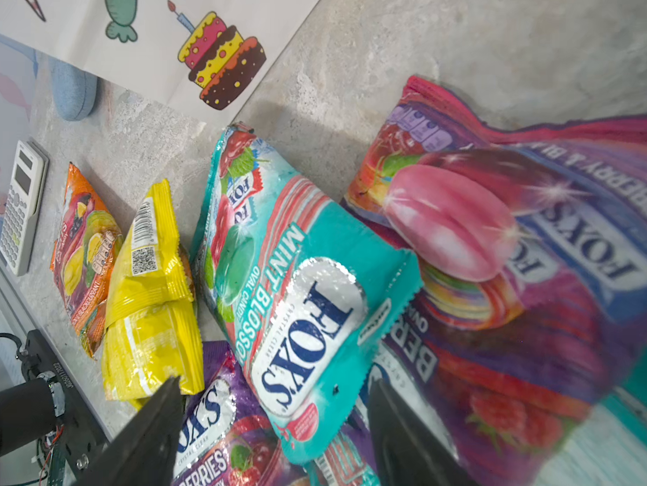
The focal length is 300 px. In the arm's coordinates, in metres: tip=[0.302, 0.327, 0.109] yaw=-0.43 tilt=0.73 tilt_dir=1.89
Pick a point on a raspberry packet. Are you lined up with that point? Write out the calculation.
Raspberry packet: at (561, 237)
Spot straight below the gripper: (331, 354)
Gap right in the image ≈ 0.075 m
Gap up in the image ≈ 0.049 m
Image right, in the arm's axes = (cos(yaw), sin(yaw)) = (cos(-0.43), sin(-0.43)) = (0.909, -0.417)
Image up, in the arm's axes = (-sin(yaw), cos(yaw)) = (0.417, 0.909)
Move = gap right * image right + gap up * image up = 0.075 * (0.909, -0.417) + 0.049 * (0.417, 0.909) = (0.089, 0.013) m
Target = tip + move = (0.302, 0.327) + (0.089, 0.013) = (0.391, 0.340) m
Distance to move = sqrt(0.089^2 + 0.013^2) = 0.090 m
Lined up (within 0.02 m)? 0.090 >= 0.02, so no
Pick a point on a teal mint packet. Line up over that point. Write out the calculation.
Teal mint packet: at (287, 283)
Spot straight below the gripper: (331, 354)
Gap right in the image ≈ -0.021 m
Gap up in the image ≈ 0.028 m
Image right, in the arm's axes = (cos(yaw), sin(yaw)) = (cos(-0.43), sin(-0.43)) = (0.909, -0.417)
Image up, in the arm's axes = (-sin(yaw), cos(yaw)) = (0.417, 0.909)
Move = gap right * image right + gap up * image up = -0.021 * (0.909, -0.417) + 0.028 * (0.417, 0.909) = (-0.007, 0.034) m
Target = tip + move = (0.302, 0.327) + (-0.007, 0.034) = (0.295, 0.361) m
Distance to move = sqrt((-0.007)^2 + 0.034^2) = 0.035 m
Lined up before moving (within 0.02 m)? 0.035 >= 0.02, so no
